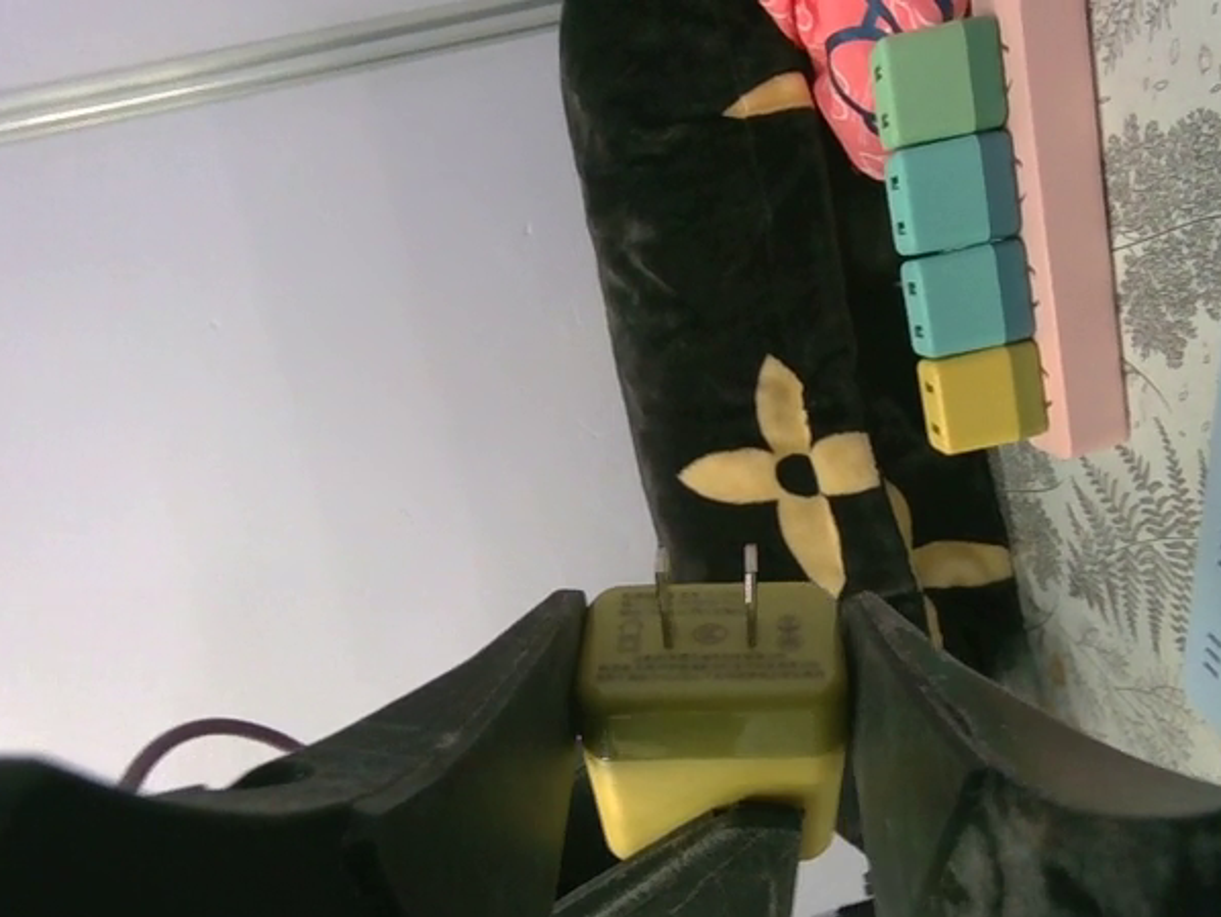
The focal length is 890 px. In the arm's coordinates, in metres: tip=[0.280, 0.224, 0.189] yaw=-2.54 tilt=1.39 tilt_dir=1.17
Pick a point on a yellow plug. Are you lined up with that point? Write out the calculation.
Yellow plug: at (709, 658)
Where the gripper would land, going straight down: right of the image
Error right in the image ≈ 0.007 m (measured in the arm's xy plane; from this camera angle, the point appears left of the landing spot)
Error up in the image ≈ 0.018 m
Image right, in the arm's axes = (cos(yaw), sin(yaw)) = (cos(-2.54), sin(-2.54)) = (-0.824, -0.566)
Image up, in the arm's axes = (-sin(yaw), cos(yaw)) = (0.566, -0.824)
Move = error right × image right + error up × image up = 0.007 × (-0.824, -0.566) + 0.018 × (0.566, -0.824) = (0.004, -0.019) m
Goal = tip + move = (0.280, 0.224) + (0.004, -0.019) = (0.284, 0.205) m
Distance to move = √(0.004² + (-0.019)²) = 0.019 m
Lined up (within 0.02 m)? 0.019 < 0.02, so yes
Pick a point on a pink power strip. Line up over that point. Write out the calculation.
Pink power strip: at (1052, 141)
Where the gripper would land, going straight down: right of the image
Error right in the image ≈ -0.146 m
Error up in the image ≈ -0.157 m
Image right, in the arm's axes = (cos(yaw), sin(yaw)) = (cos(-2.54), sin(-2.54)) = (-0.824, -0.566)
Image up, in the arm's axes = (-sin(yaw), cos(yaw)) = (0.566, -0.824)
Move = error right × image right + error up × image up = -0.146 × (-0.824, -0.566) + (-0.157) × (0.566, -0.824) = (0.031, 0.212) m
Goal = tip + move = (0.280, 0.224) + (0.031, 0.212) = (0.311, 0.436) m
Distance to move = √(0.031² + 0.212²) = 0.214 m
Lined up to begin with (within 0.02 m)? 0.214 ≥ 0.02, so no
